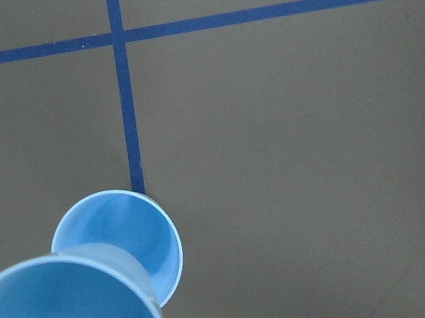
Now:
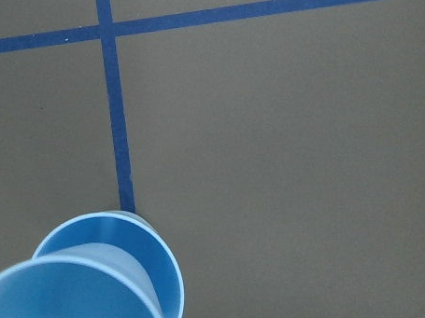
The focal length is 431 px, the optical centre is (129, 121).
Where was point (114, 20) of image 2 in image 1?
[124, 28]
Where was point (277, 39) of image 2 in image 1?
[270, 41]
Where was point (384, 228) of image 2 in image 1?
[368, 208]
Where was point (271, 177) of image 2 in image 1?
[265, 164]
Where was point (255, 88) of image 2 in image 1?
[250, 85]
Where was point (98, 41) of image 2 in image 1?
[111, 47]
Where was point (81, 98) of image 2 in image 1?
[97, 97]
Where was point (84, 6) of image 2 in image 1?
[98, 16]
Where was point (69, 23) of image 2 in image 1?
[85, 32]
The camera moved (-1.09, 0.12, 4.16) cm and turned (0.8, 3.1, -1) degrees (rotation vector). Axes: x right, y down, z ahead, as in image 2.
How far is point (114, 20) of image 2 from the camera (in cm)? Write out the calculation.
Same point in image 1: (124, 28)
Lens distortion: small
Corrected for the turn = (124, 28) rotated by (-0.8, -3.1, 1) degrees = (102, 34)
Disparity in y = 34 - 20 = 14 px
Pixels from centre = 34 - 121 = -87 px
Depth = (focal length · move down - pixels from centre · move ahead) / disparity = (431 · 0.12 - (-87) · 4.16) / 14 = (51.72 - (-361.92)) / 14 = 413.64 / 14 = 29.5 cm
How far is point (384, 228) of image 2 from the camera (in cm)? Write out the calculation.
Same point in image 1: (368, 208)
Lens distortion: small
Corrected for the turn = (368, 208) rotated by (-0.8, -3.1, 1) degrees = (337, 216)
Disparity in x = 337 - 384 = -47 px
Pixels from centre = 337 - 129 = 208 px
Depth = (focal length · move right - pixels from centre · move ahead) / disparity = (431 · (-1.09) - 208 · 4.16) / (-47) = (-469.79 - 865.28) / (-47) = -1335.07 / (-47) = 28.4 cm
